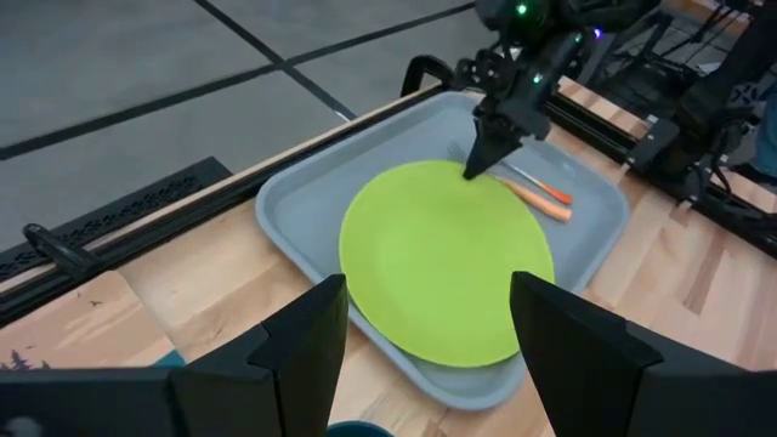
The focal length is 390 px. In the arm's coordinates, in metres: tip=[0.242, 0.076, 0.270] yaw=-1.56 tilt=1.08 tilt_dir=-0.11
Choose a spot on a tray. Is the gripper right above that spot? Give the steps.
Tray: pixel (306, 194)
Spot straight below the gripper: below the picture
Offset right in the picture: about -0.062 m
Offset up in the picture: about 0.305 m
Picture right, in the arm's axes = (cos(yaw), sin(yaw)) = (cos(-1.56), sin(-1.56)) = (0.011, -1.000)
Picture up, in the arm's axes = (-sin(yaw), cos(yaw)) = (1.000, 0.011)
Move = offset right * picture right + offset up * picture up = -0.062 * (0.011, -1.000) + 0.305 * (1.000, 0.011) = (0.304, 0.065) m
Goal = tip + move = (0.242, 0.076) + (0.304, 0.065) = (0.546, 0.141) m
Length of the move = sqrt(0.304^2 + 0.065^2) = 0.311 m
Lined up (within 0.02 m)? 0.311 >= 0.02, so no
